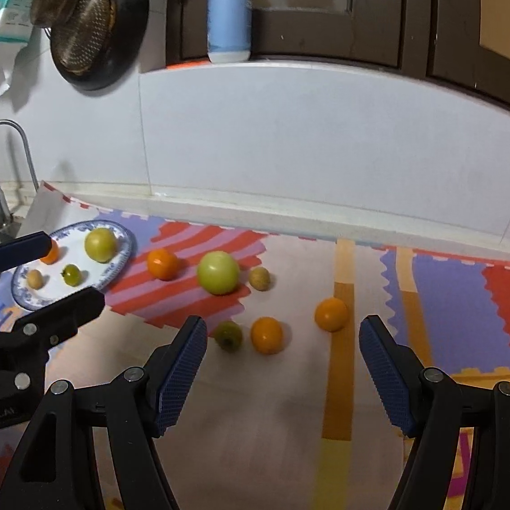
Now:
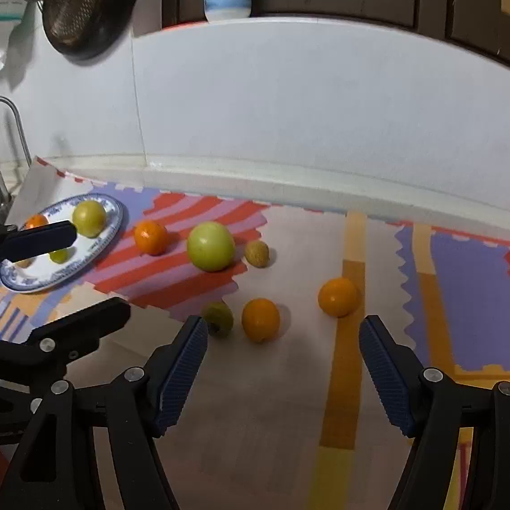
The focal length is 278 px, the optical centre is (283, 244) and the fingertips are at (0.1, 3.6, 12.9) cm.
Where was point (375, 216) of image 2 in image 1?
[362, 242]
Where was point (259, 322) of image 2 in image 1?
[266, 338]
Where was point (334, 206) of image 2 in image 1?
[325, 234]
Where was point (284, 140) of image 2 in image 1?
[280, 175]
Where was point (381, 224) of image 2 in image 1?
[367, 249]
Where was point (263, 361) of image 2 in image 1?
[269, 370]
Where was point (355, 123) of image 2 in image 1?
[344, 160]
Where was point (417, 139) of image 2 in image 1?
[399, 172]
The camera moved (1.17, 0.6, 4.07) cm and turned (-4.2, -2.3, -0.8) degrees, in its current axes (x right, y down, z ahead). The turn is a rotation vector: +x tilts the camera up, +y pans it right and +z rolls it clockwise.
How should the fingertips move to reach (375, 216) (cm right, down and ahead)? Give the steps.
Same point in image 1: (362, 242)
Lens distortion: small
With the camera's turn undone = (362, 242) rotated by (4.2, 2.3, 0.8) degrees = (375, 223)
Parallax in y = 223 − 216 = 7 px, too small to triangulate
Estimated depth ≈ 33.9 cm
Right of the camera ≈ 11.8 cm
Down from the camera ≈ -3.6 cm
Offset = (right, down, depth) − fingertips = (11.8, -3.6, 33.9) − (0.1, 3.6, 12.9) = (11.7, -7.2, 21.0) cm
Between the fingers? no
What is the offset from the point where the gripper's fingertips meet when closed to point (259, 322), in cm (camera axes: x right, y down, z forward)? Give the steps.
Same point in image 1: (266, 338)
Lens distortion: small
With the camera's turn undone = (266, 338) rotated by (4.2, 2.3, 0.8) degrees = (276, 315)
Parallax in x = 276 − 259 = 17 px
Pixels from centre = 276 − 283 = -7 px
Depth = (focal length × move right − pixels from centre × move ahead) / parallax = (278 × 1.17 − (-7) × 4.07) / 17 = (325.26 − (-28.49)) / 17 = 353.75 / 17 = 20.8 cm
Right of the camera ≈ -1.8 cm
Down from the camera ≈ 6.0 cm
Offset = (right, down, depth) − fingertips = (-1.8, 6.0, 20.8) − (0.1, 3.6, 12.9) = (-1.9, 2.4, 7.9) cm
Between the fingers? no
